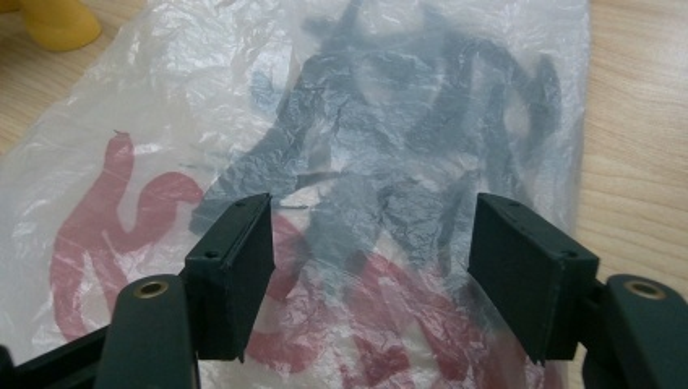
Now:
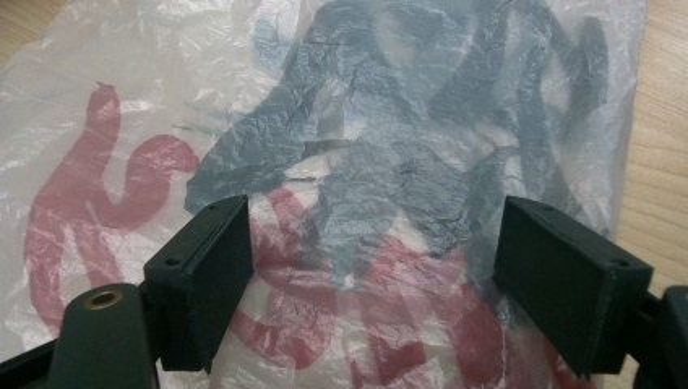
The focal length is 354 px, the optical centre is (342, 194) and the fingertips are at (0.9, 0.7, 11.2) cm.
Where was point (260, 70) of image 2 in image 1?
[257, 115]
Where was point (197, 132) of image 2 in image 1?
[201, 169]
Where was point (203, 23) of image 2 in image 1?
[207, 77]
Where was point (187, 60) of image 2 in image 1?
[193, 108]
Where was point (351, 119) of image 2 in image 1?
[337, 152]
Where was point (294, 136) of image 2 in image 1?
[288, 171]
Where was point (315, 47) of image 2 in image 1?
[304, 93]
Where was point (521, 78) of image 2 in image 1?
[487, 108]
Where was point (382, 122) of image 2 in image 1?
[364, 153]
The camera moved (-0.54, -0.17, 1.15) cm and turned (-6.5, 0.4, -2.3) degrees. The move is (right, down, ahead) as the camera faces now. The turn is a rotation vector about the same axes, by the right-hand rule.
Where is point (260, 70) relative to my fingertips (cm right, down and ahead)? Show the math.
Same point in image 1: (257, 115)
Lens distortion: small
Without the rotation = (257, 115) rotated by (6.5, -0.4, 2.3) degrees = (256, 68)
Disparity in x = 256 - 260 = -4 px, too small to triangulate
Depth by eye: about 12.8 cm
Right of the camera = (x - centre x) * depth / focal length = (260 - 342) * 12.8 / 354 = -3.0 cm
Down from the camera = (y - centre y) * depth / focal length = (70 - 194) * 12.8 / 354 = -4.5 cm
From the fingertips = (right, down, depth) - fingertips = (-3.0, -4.5, 12.8) - (0.9, 0.7, 11.2) = (-3.9, -5.2, 1.6) cm
Between the fingers? no
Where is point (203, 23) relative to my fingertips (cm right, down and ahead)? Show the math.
Same point in image 1: (207, 77)
Lens distortion: small
Without the rotation = (207, 77) rotated by (6.5, -0.4, 2.3) degrees = (204, 24)
Disparity in x = 204 - 203 = 1 px, too small to triangulate
Depth by eye: about 13.5 cm
Right of the camera = (x - centre x) * depth / focal length = (203 - 342) * 13.5 / 354 = -5.3 cm
Down from the camera = (y - centre y) * depth / focal length = (23 - 194) * 13.5 / 354 = -6.5 cm
From the fingertips = (right, down, depth) - fingertips = (-5.3, -6.5, 13.5) - (0.9, 0.7, 11.2) = (-6.2, -7.2, 2.3) cm
Between the fingers? no
